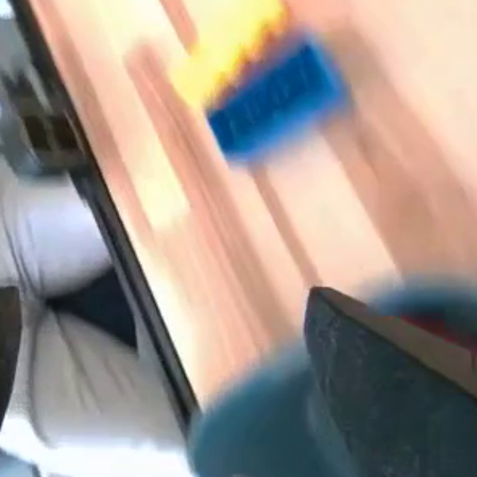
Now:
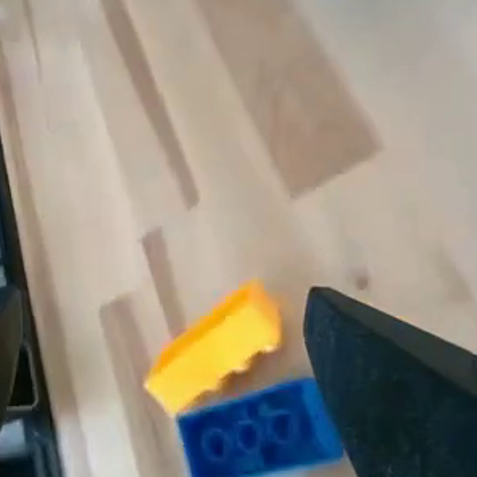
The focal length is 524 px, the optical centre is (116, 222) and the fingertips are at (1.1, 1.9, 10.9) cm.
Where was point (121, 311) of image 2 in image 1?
[145, 59]
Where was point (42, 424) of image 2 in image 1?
[94, 181]
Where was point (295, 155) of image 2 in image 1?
out of view
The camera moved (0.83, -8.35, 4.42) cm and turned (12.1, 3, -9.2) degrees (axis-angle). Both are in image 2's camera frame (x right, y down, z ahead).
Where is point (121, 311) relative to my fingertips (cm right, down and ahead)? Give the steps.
Same point in image 1: (145, 59)
Lens distortion: small
Without the rotation = (145, 59) rotated by (-12.1, -3, 9.2) degrees = (133, 179)
Shift in y = 179 - 311 = -132 px
Pixels from centre = 179 - 222 = -43 px
Depth = (focal length * move down - pixels from centre * move ahead) / shift = (524 * (-8.35) - (-43) * 4.42) / (-132) = (-4375.4 - (-190.06)) / (-132) = -4185.34 / (-132) = 31.7 cm
Right of the camera = (x - centre x) * depth / focal length = (121 - 116) * 31.7 / 524 = 0.3 cm
Down from the camera = (y - centre y) * depth / focal length = (311 - 222) * 31.7 / 524 = 5.4 cm
From the fingertips = (right, down, depth) - fingertips = (0.3, 5.4, 31.7) - (1.1, 1.9, 10.9) = (-0.8, 3.5, 20.8) cm
Between the fingers? no
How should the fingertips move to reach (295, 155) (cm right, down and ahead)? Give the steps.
Same point in image 1: out of view, so can't triangulate
Depth by eye ≈ 25.7 cm
Right of the camera = (x - centre x) * depth / focal length = (295 - 116) * 25.7 / 524 = 8.8 cm
Down from the camera = (y - centre y) * depth / focal length = (155 - 222) * 25.7 / 524 = -3.3 cm
From the fingertips = (right, down, depth) - fingertips = (8.8, -3.3, 25.7) - (1.1, 1.9, 10.9) = (7.7, -5.2, 14.8) cm
Between the fingers? no
